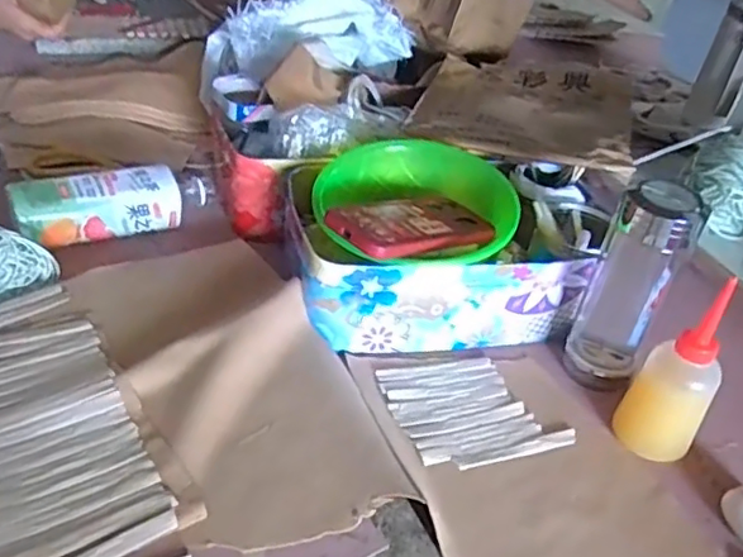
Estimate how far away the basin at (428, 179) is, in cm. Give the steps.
Edge pixels: (310, 200), (519, 200)
Physical size ≈ 20.4 cm
Size in pixels = 519 - 310 = 209 px
Focal length ≈ 700 px
Distance = focal length * physical size / size in pixels = 700 * 20.4 / 209 = 68.3 cm
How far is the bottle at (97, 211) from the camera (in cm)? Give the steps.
Edge pixels: (13, 217), (214, 192)
Physical size ≈ 21.3 cm
Size in pixels = sqrt((214 - 13)^2 + (217 - 192)^2) = 203 px
Distance = focal length * physical size / size in pixels = 700 * 21.3 / 203 = 73.4 cm
